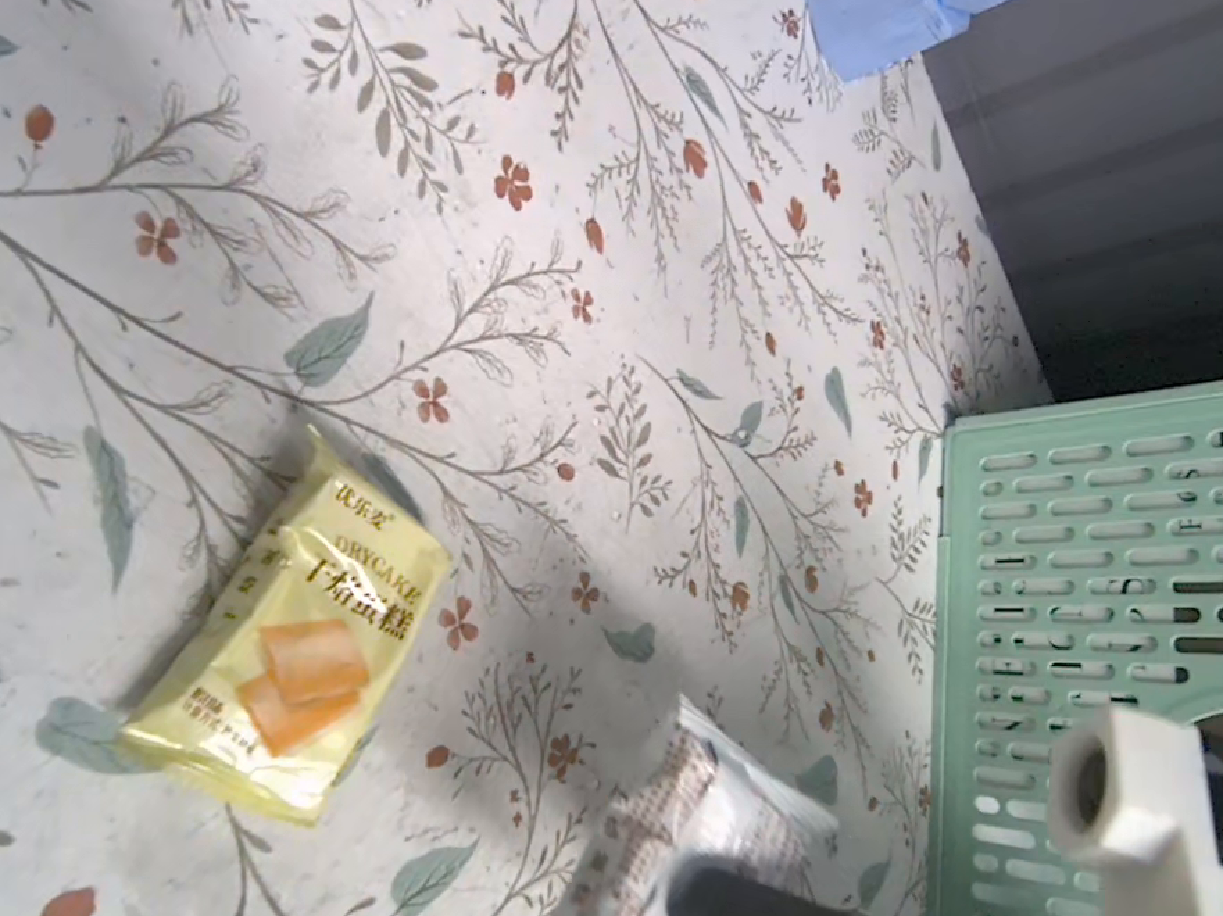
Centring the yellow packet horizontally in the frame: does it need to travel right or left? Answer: right
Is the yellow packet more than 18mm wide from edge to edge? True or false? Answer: true
